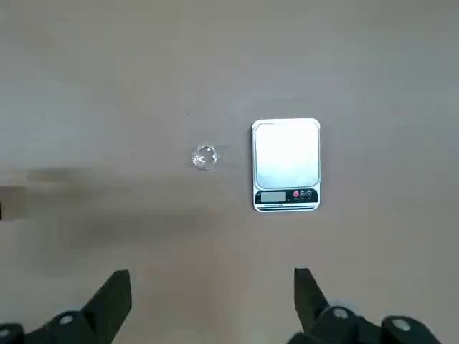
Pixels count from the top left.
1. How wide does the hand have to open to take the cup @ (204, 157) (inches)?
2.3
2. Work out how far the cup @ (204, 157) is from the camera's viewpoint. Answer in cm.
62.5
